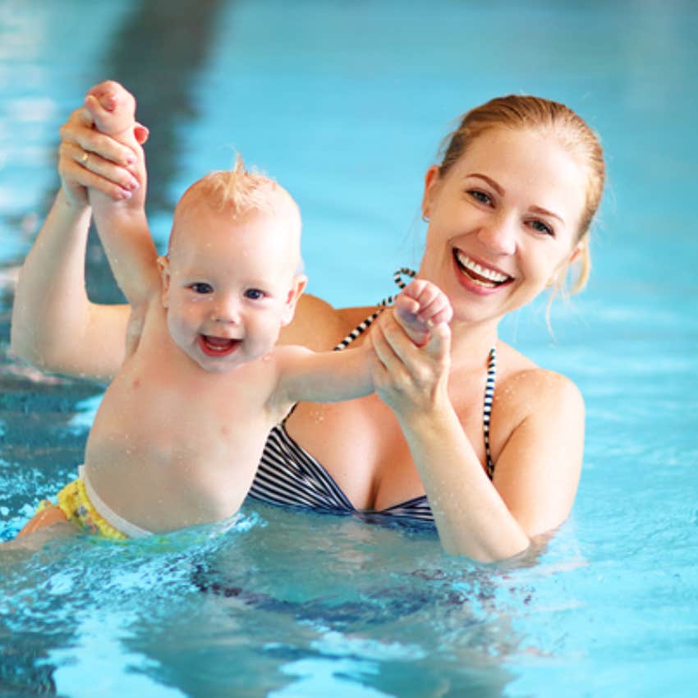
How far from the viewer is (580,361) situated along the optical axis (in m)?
4.97

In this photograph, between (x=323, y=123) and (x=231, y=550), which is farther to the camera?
(x=323, y=123)

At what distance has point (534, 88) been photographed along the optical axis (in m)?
9.45

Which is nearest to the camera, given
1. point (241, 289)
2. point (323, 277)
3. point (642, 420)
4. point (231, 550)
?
point (241, 289)

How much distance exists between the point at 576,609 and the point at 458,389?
1.89 feet

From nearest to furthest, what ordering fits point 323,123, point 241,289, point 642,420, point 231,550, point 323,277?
point 241,289
point 231,550
point 642,420
point 323,277
point 323,123

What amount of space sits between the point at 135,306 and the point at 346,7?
12336 mm

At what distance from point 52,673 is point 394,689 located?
646 millimetres

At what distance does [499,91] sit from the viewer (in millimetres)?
9445

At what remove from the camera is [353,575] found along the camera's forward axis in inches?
104

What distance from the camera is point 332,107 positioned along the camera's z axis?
9.10 meters

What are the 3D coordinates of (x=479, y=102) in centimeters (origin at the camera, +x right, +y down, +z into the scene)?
(97, -184, 912)

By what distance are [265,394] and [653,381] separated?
2686mm

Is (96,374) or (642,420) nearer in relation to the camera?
(96,374)

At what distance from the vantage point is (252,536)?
2.75 meters

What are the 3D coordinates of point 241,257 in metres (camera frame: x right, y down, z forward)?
(-0.19, -0.16, 2.20)

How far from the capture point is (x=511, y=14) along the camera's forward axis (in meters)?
13.9

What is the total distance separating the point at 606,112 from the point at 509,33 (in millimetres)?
3609

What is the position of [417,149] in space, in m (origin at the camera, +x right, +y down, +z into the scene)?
(0.45, -1.32, 8.07)

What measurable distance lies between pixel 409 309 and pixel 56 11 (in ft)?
35.2

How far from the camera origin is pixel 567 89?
31.5 feet

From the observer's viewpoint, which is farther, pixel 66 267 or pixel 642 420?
pixel 642 420

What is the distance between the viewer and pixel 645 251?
6281mm
